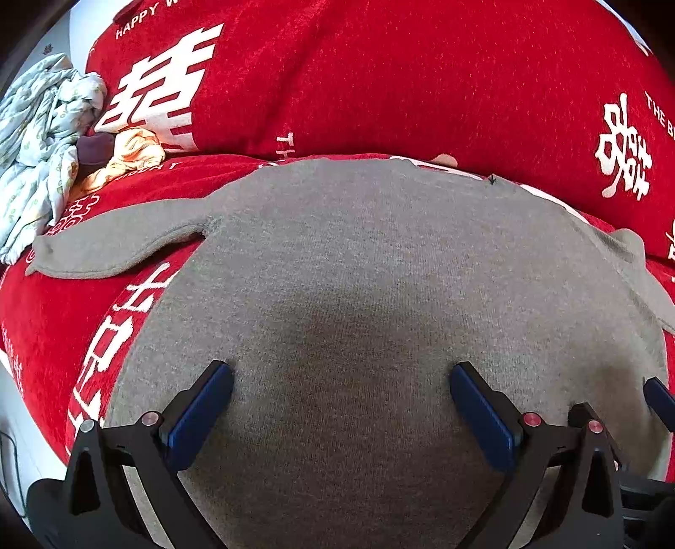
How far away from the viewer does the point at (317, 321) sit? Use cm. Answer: 12.7
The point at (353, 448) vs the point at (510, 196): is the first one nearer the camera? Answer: yep
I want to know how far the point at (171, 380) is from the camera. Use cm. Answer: 10.4
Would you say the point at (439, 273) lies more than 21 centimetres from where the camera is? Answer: nope
